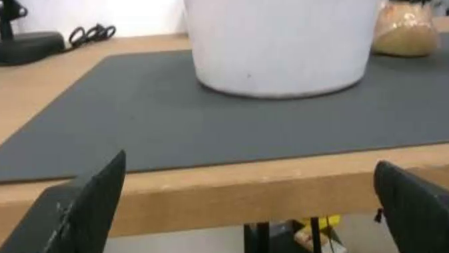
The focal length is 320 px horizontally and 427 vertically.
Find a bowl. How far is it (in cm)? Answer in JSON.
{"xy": [284, 17], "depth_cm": 28.2}
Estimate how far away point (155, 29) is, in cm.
78.9
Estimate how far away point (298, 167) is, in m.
0.225
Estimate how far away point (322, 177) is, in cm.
21.8
